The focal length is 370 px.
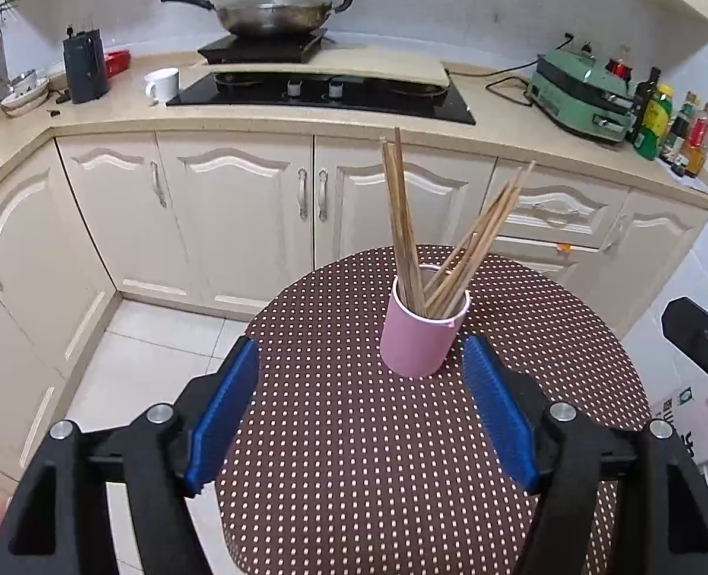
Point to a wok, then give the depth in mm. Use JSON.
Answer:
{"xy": [270, 17], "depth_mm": 671}

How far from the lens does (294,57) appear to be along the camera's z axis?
0.70m

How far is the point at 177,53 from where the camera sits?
1.03 metres

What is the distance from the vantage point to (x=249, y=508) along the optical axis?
29.3 centimetres

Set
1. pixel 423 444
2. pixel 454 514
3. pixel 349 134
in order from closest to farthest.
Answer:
pixel 454 514, pixel 423 444, pixel 349 134

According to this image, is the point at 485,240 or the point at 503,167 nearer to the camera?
the point at 485,240

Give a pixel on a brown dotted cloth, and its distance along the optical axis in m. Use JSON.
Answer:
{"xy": [359, 473], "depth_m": 0.329}

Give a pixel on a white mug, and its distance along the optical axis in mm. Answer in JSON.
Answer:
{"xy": [162, 85], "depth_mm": 705}

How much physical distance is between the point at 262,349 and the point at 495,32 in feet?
3.88

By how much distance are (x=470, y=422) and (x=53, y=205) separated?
1146 mm

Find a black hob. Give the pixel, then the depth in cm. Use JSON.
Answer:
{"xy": [323, 94], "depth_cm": 75.1}

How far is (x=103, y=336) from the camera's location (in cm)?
113.9

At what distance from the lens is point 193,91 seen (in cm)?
78.1

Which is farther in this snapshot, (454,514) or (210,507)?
(210,507)

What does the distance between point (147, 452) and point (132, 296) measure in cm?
144.0

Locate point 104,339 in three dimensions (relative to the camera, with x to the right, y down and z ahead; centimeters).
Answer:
(-93.2, 22.2, 113.6)

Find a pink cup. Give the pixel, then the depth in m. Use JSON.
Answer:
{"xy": [421, 337], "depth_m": 0.351}

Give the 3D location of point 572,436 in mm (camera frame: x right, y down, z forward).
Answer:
(50, 36, 69)

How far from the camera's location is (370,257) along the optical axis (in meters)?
0.54

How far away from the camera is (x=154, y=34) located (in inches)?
38.32

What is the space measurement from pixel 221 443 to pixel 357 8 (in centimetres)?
124.9

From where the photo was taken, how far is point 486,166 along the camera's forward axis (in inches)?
28.51
